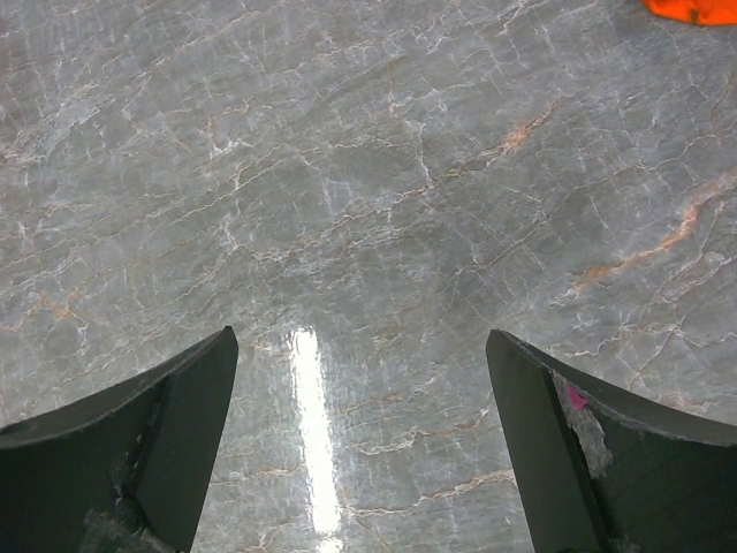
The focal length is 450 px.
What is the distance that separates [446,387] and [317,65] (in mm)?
241

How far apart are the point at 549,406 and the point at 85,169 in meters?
0.39

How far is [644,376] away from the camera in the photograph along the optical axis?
26.7 cm

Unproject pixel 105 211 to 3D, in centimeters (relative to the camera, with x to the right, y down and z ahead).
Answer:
(-20.5, -5.2, 35.0)

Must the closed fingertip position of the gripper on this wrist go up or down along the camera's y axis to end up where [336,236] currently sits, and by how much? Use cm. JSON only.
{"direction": "up", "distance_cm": 4.9}

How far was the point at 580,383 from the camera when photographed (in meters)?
0.10

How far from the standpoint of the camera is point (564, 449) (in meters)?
0.09

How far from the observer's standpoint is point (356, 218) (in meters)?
0.31

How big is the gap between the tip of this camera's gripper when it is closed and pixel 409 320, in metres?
0.15

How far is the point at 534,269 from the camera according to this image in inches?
11.14

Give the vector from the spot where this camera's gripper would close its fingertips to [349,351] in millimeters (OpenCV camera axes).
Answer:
(-10, 30, 156)

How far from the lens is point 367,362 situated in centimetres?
30.2

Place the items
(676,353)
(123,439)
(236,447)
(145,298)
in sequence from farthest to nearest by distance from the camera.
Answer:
(145,298) → (236,447) → (676,353) → (123,439)

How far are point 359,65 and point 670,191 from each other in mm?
216

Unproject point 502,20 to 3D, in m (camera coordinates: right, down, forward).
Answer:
(0.090, -0.170, 0.295)

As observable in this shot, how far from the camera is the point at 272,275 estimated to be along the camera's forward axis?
31.9 centimetres

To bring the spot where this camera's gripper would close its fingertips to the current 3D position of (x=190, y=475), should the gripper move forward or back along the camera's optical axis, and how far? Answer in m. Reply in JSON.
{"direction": "back", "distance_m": 0.038}

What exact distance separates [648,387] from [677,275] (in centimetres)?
6.9

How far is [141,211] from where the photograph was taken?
13.53 inches

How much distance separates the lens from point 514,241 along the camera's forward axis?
286mm

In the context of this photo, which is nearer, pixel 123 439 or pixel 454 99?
pixel 123 439

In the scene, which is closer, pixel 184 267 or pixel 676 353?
pixel 676 353

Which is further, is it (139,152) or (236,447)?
(139,152)

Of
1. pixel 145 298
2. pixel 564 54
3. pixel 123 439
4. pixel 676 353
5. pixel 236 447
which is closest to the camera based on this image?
pixel 123 439

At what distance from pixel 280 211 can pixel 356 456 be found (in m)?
0.18

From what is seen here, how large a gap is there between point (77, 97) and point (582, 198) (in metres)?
0.39

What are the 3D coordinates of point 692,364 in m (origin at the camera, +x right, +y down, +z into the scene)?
(0.192, 0.051, 0.262)
